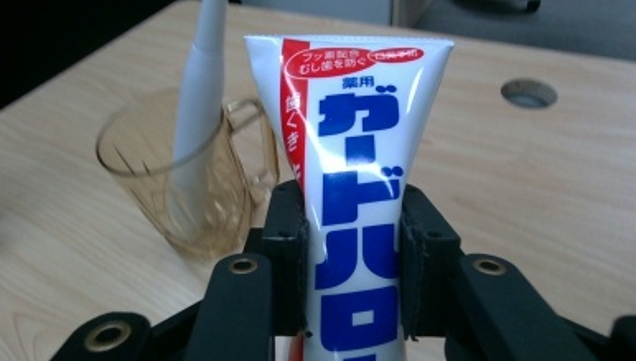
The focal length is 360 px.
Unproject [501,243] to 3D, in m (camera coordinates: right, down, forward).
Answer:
(0.127, 0.044, 0.249)

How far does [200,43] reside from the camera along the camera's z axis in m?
0.181

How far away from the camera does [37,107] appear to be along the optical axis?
1.404 ft

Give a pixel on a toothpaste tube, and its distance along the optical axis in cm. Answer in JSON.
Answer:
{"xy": [351, 178], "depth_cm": 8.4}

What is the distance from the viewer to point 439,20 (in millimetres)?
1646

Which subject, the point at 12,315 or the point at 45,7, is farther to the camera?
the point at 45,7

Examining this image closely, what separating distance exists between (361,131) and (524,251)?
0.698ft

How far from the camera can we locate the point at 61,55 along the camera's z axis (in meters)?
1.196

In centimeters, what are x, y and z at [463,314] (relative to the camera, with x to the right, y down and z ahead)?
(2.7, 2.5, 6.6)

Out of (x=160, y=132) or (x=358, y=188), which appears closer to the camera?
(x=358, y=188)

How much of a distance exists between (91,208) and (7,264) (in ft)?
0.235

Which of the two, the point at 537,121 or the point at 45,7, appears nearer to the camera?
the point at 537,121

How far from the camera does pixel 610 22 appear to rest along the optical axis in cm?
149.2

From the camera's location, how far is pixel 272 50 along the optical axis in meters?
0.091

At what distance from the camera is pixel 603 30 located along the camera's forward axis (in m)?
1.455

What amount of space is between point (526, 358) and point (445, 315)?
1.10 inches

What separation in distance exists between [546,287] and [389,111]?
0.677 feet

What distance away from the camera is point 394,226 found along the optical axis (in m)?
0.084
